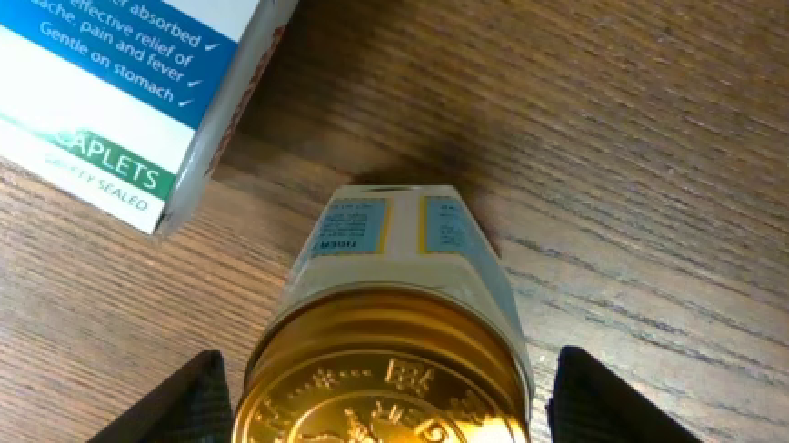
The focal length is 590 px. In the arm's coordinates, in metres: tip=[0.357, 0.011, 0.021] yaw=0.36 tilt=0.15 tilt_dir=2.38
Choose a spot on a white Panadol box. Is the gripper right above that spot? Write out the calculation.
White Panadol box: pixel (57, 0)
Going straight down, the gripper lands at: (390, 380)
Offset right in the image ≈ -0.046 m
Offset up in the image ≈ 0.059 m
Image right, in the arm's axes = (cos(yaw), sin(yaw)) = (cos(0.36), sin(0.36)) = (0.936, 0.352)
Image up, in the arm's axes = (-sin(yaw), cos(yaw)) = (-0.352, 0.936)
Move = offset right × image right + offset up × image up = -0.046 × (0.936, 0.352) + 0.059 × (-0.352, 0.936) = (-0.064, 0.039) m
Goal = tip + move = (0.357, 0.011) + (-0.064, 0.039) = (0.293, 0.050) m
Length of the move = √((-0.064)² + 0.039²) = 0.075 m
Lined up (within 0.02 m)? 0.075 ≥ 0.02, so no
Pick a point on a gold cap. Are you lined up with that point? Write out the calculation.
Gold cap: pixel (384, 407)
Going straight down, the gripper lands at: (390, 380)
Offset right in the image ≈ 0.001 m
Offset up in the image ≈ 0.014 m (measured in the arm's xy plane; from this camera angle, the point appears below the landing spot)
Image right, in the arm's axes = (cos(yaw), sin(yaw)) = (cos(0.36), sin(0.36)) = (0.936, 0.352)
Image up, in the arm's axes = (-sin(yaw), cos(yaw)) = (-0.352, 0.936)
Move = offset right × image right + offset up × image up = 0.001 × (0.936, 0.352) + 0.014 × (-0.352, 0.936) = (-0.004, 0.013) m
Goal = tip + move = (0.357, 0.011) + (-0.004, 0.013) = (0.353, 0.024) m
Length of the move = √((-0.004)² + 0.013²) = 0.014 m
Lined up (within 0.02 m)? 0.014 < 0.02, so yes
